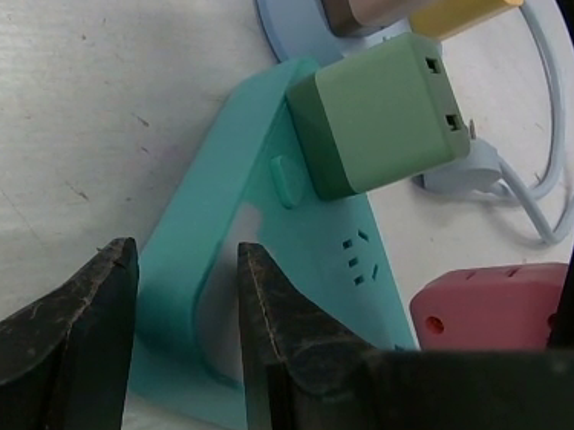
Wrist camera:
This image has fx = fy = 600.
What depth does the camera see the teal power strip seen at [245, 190] at?
approx. 0.165 meters

How wide is the green USB charger seen at [375, 115], for grasping purposes?
approx. 0.047 meters

How far off is the green USB charger seen at [375, 115] from whoever took this picture?
approx. 0.178 meters

